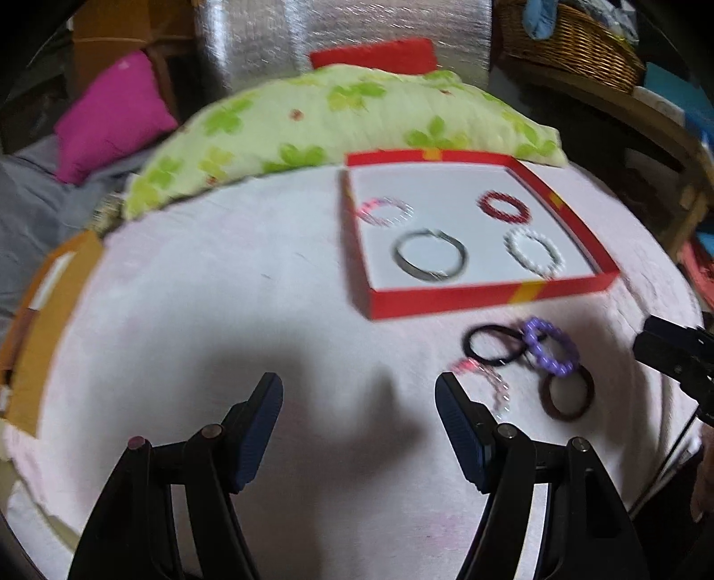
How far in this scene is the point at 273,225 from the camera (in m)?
0.292

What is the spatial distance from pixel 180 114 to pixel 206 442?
3.281 feet

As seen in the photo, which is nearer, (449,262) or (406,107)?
(449,262)

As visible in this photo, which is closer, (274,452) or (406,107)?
(274,452)

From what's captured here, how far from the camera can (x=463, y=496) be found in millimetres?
123

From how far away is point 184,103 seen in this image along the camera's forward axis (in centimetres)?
58.6

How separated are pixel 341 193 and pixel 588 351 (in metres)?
0.322

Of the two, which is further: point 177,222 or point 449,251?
point 177,222

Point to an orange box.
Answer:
(39, 320)

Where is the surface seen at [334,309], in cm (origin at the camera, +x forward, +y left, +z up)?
(21.2, 1.7, -0.3)

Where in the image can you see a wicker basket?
(571, 40)

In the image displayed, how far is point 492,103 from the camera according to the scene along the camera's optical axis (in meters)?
0.374

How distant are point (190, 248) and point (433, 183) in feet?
1.031

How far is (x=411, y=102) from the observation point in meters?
0.346

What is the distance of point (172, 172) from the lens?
358 mm

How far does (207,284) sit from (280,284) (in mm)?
81

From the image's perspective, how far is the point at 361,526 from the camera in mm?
119

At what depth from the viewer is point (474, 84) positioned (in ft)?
2.199

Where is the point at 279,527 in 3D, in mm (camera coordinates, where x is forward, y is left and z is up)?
(119, 46, -132)
